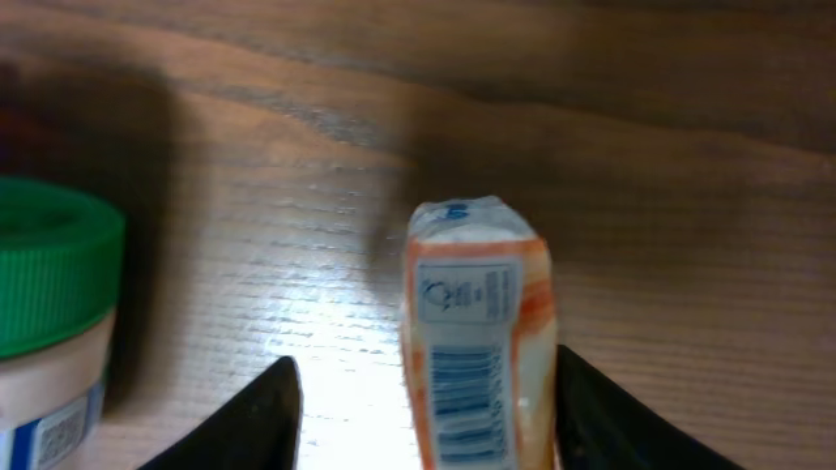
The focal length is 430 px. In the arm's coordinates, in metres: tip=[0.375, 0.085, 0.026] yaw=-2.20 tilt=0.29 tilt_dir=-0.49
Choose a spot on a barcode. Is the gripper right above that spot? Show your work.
Barcode: at (468, 404)
Where the gripper would land: (413, 388)
Offset right in the picture ≈ 0.010 m
Offset up in the picture ≈ 0.006 m (measured in the arm's xy plane; from this camera angle, the point appears below the landing spot)
Picture right, in the arm's axes = (cos(yaw), sin(yaw)) = (cos(-2.20), sin(-2.20)) = (-0.589, -0.808)
Picture up, in the arm's axes = (-sin(yaw), cos(yaw)) = (0.808, -0.589)
Move = offset right × picture right + offset up × picture up = 0.010 × (-0.589, -0.808) + 0.006 × (0.808, -0.589) = (-0.001, -0.012) m
Target = tip + move = (0.375, 0.085) + (-0.001, -0.012) = (0.374, 0.073) m
Distance to move = √((-0.001)² + (-0.012)²) = 0.012 m
Lined up (within 0.02 m)? 0.012 < 0.02, so yes
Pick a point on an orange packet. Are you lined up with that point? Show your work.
Orange packet: at (480, 317)
Where the gripper would land: (413, 388)
Offset right in the picture ≈ 0.012 m
Offset up in the picture ≈ 0.023 m
Picture right, in the arm's axes = (cos(yaw), sin(yaw)) = (cos(-2.20), sin(-2.20)) = (-0.589, -0.808)
Picture up, in the arm's axes = (-sin(yaw), cos(yaw)) = (0.808, -0.589)
Move = offset right × picture right + offset up × picture up = 0.012 × (-0.589, -0.808) + 0.023 × (0.808, -0.589) = (0.012, -0.023) m
Target = tip + move = (0.375, 0.085) + (0.012, -0.023) = (0.387, 0.062) m
Distance to move = √(0.012² + (-0.023)²) = 0.026 m
Lined up (within 0.02 m)? 0.026 ≥ 0.02, so no
